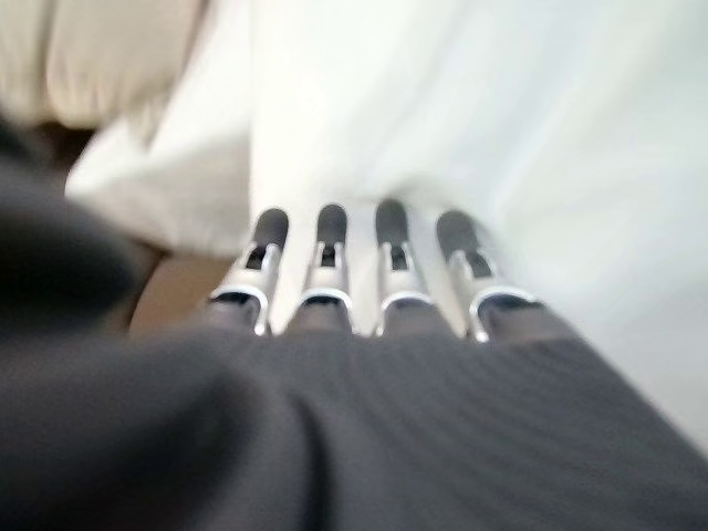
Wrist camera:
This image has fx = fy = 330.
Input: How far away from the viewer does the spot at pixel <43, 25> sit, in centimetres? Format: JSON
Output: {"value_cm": 31.4}
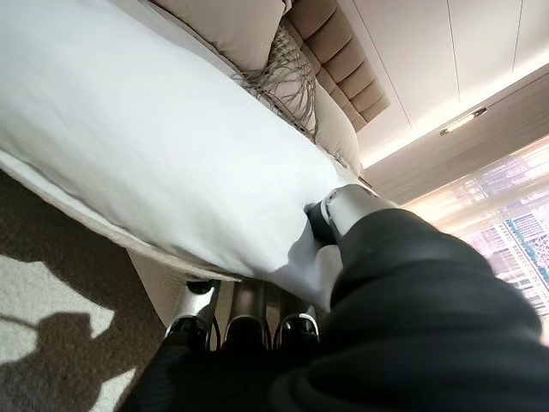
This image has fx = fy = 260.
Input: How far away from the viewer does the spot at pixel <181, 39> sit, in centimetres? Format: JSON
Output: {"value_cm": 74.6}
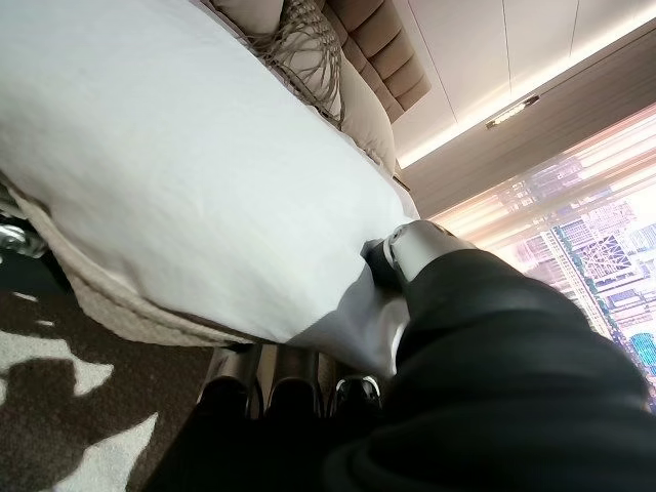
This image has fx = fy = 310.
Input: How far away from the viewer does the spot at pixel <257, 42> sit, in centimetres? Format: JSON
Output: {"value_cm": 95.1}
